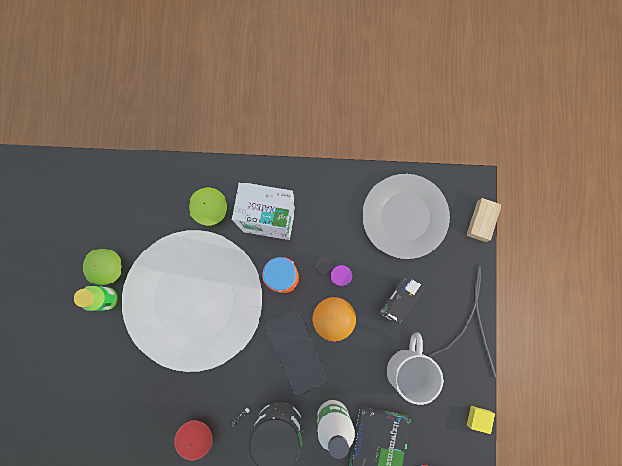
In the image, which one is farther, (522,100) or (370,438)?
(522,100)

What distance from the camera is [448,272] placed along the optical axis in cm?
106.7

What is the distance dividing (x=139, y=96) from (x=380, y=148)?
815mm

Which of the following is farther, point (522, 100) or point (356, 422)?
point (522, 100)

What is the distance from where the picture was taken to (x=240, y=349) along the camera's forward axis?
1033 millimetres

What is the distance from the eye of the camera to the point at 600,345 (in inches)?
67.43

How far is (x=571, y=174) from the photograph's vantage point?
5.852ft

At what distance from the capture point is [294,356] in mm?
1038

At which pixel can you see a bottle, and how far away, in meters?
[95,298], 0.969 meters

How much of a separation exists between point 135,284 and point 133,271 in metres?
0.026

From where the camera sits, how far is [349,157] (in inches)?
70.51

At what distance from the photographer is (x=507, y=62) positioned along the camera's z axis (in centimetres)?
183.3

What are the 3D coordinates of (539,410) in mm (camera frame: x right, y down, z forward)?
(704, 546, 1687)

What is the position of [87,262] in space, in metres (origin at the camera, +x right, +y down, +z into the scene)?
(-0.410, 0.054, 1.009)

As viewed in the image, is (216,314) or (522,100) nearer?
(216,314)

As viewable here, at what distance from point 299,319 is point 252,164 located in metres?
0.321

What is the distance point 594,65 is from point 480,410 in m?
1.368

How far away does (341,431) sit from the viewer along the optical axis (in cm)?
84.8
